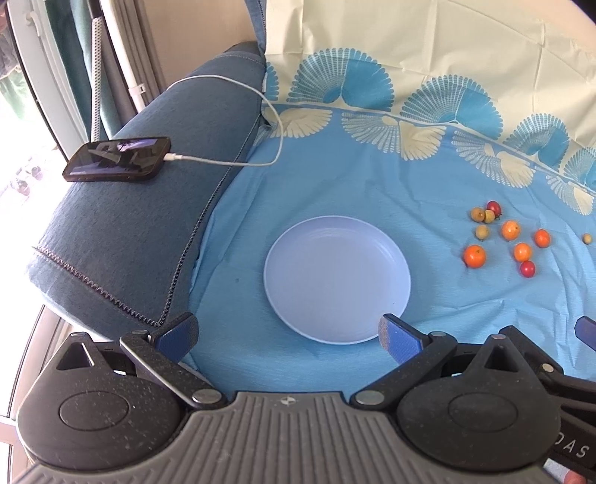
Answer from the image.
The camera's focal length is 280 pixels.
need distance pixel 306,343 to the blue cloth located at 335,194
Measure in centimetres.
25.8 centimetres
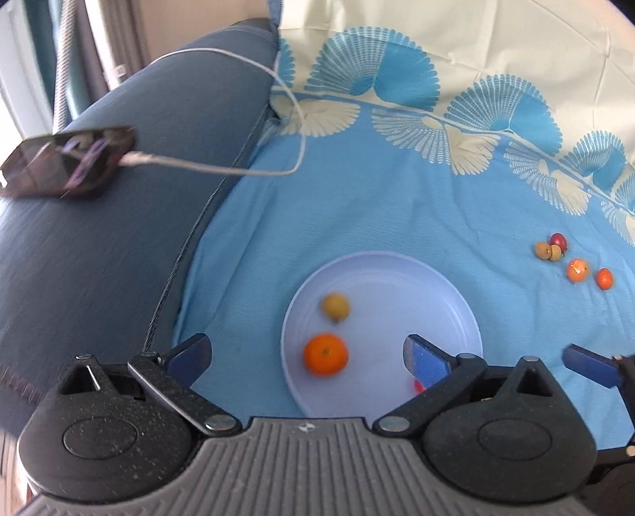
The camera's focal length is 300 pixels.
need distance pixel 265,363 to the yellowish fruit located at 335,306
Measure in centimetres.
8.3 centimetres
